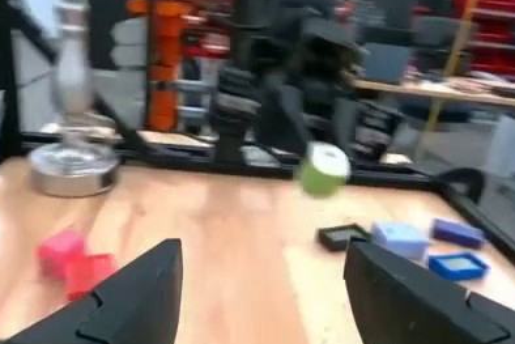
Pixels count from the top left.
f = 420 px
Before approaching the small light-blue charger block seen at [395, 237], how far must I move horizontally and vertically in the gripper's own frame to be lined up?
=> Right by 19.7 cm / down by 18.3 cm.
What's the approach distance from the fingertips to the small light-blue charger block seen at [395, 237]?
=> 35.3 cm.
